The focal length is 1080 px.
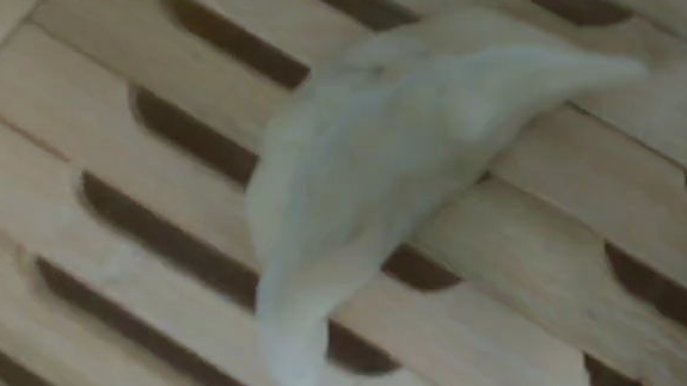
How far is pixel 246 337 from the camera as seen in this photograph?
0.16 m

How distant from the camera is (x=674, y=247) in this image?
0.479ft

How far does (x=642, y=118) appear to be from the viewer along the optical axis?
5.87 inches

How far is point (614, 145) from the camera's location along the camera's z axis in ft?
0.49

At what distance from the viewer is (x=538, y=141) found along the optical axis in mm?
152
